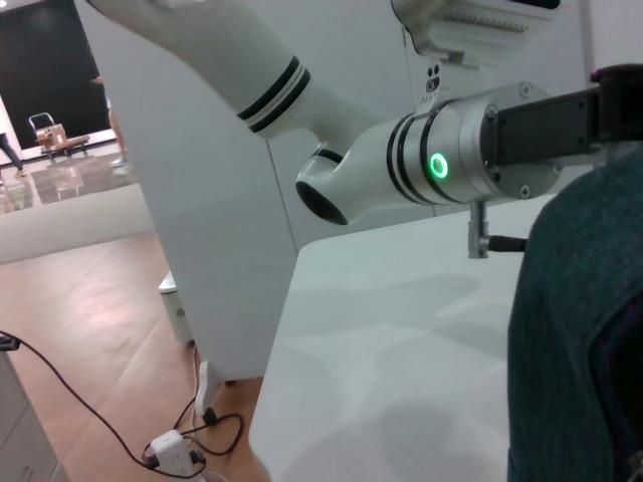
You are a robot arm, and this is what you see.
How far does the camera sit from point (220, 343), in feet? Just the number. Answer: 5.8
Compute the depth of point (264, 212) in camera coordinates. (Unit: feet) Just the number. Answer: 5.2
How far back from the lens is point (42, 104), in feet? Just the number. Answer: 18.6
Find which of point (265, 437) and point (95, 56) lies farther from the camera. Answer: point (95, 56)
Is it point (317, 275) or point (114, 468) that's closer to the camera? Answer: point (317, 275)
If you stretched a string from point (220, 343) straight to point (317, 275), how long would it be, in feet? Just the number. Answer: 3.9
